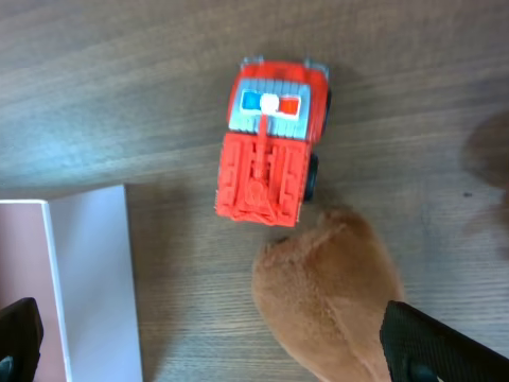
the plush at (327, 282) horizontal offset from tool tip:
right: 6 centimetres
forward gap from the fingertips along the gripper's pointing direction to the plush at (327, 282):
7 centimetres
sensor-to-red toy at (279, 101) distance:
18 centimetres
required lateral move for the red toy:
right
